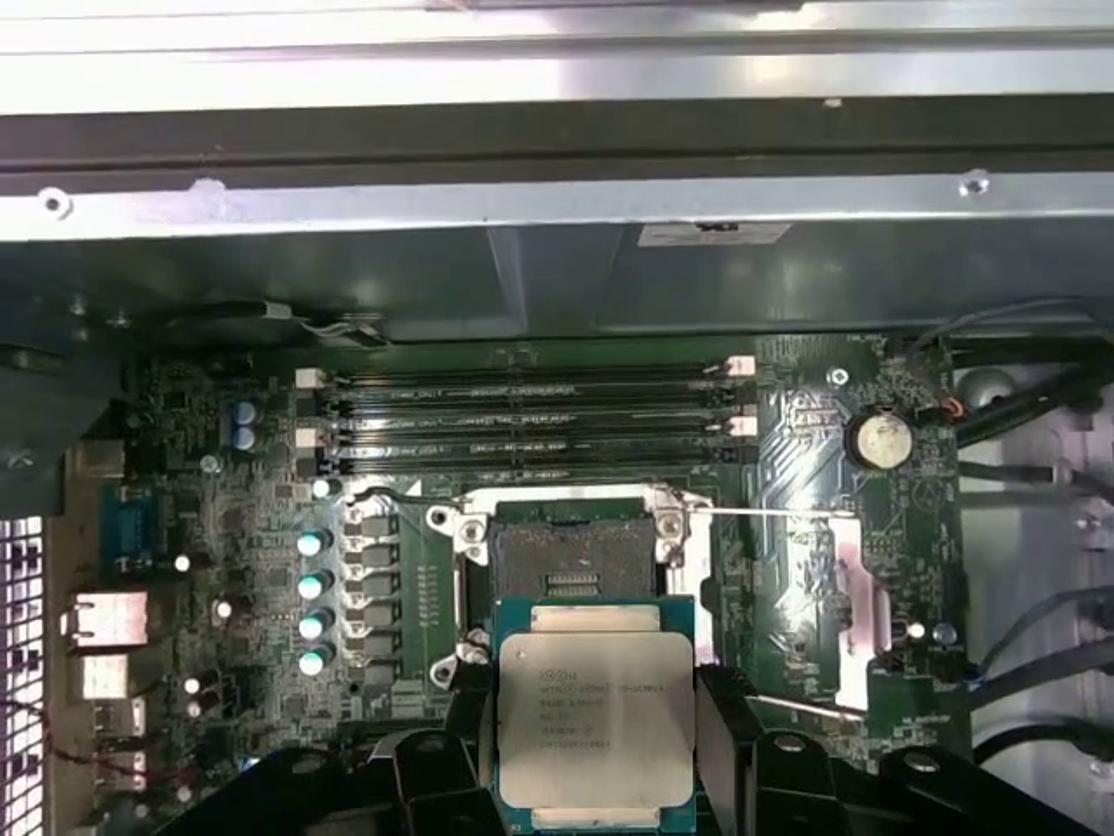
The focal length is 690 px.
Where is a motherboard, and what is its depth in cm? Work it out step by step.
Position in the image: (322, 518)
Edges: (86, 599), (960, 542)
Span in the image = sqrt((960 - 86)^2 + (599 - 542)^2) = 876 px
Real span: about 30.2 cm
Depth = focal length * real span / span in the image = 690 * 30.2 / 876 = 23.8 cm
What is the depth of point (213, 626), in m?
0.247
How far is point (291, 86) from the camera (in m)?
0.276
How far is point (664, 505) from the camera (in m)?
0.249
